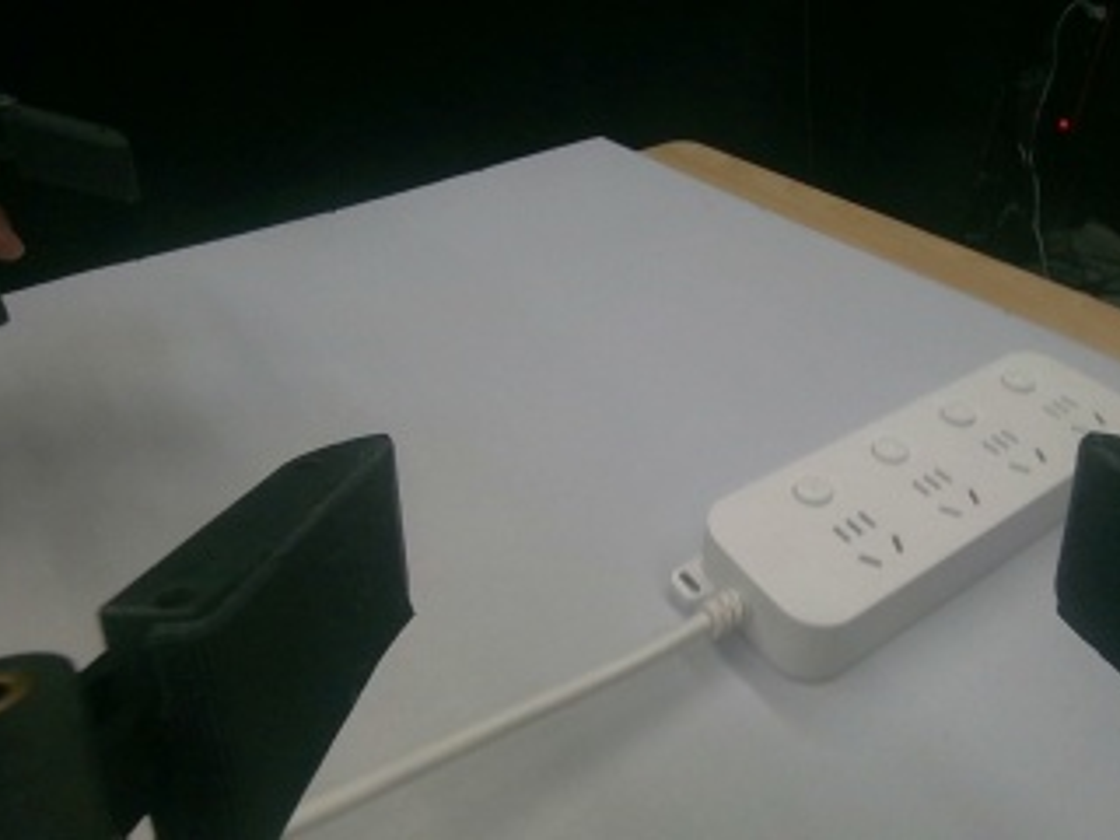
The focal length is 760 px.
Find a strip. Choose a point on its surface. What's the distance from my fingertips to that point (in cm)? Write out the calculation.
Where the fingertips would meet: pixel (710, 463), depth ≈ 11.2 cm
Strip: pixel (929, 509), depth ≈ 28.1 cm
Forward = object depth - fingertip depth = 28.1 - 11.2 = 16.9 cm
Right of the fingertips ≈ 9.5 cm
Down from the fingertips ≈ 2.7 cm
Distance = √(forward² + right² + down²) = √(16.9² + 9.5² + 2.7²) = 19.6 cm
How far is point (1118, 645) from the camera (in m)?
0.085
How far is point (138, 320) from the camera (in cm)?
43.6
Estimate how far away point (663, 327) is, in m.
0.438
